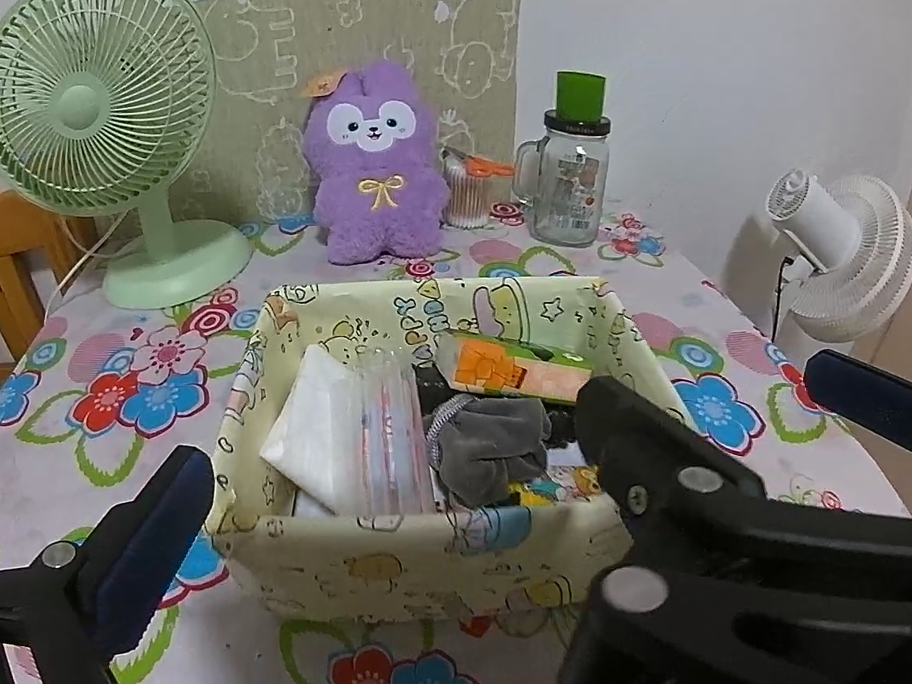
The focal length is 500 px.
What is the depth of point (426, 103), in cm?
55.7
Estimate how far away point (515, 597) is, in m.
0.188
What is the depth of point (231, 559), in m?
0.151
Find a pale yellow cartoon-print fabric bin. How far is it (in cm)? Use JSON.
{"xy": [487, 559], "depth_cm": 16.0}
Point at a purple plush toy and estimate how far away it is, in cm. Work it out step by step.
Location: (370, 134)
Edges: (317, 173), (435, 152)
Span in pixels = √((435 - 317)² + (173 - 152)²) = 120 px
Actual span ≈ 12.3 cm
Depth = focal length · actual span / span in pixels = 500 · 12.3 / 120 = 51.2 cm
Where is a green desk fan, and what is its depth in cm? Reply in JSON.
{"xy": [97, 76], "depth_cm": 27.9}
